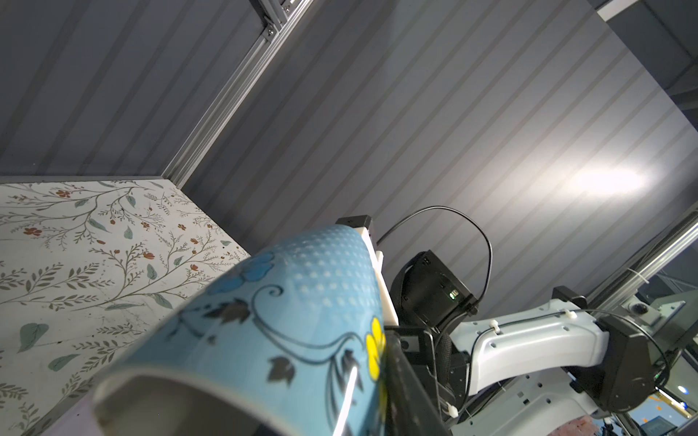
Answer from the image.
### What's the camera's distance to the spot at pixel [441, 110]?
around 59.4 cm

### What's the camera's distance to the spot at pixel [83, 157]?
around 43.4 cm

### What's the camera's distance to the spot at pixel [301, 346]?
around 6.1 cm

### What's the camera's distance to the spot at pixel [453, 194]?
around 62.1 cm

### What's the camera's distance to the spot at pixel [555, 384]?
around 33.1 cm

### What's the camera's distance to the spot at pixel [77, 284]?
around 30.8 cm

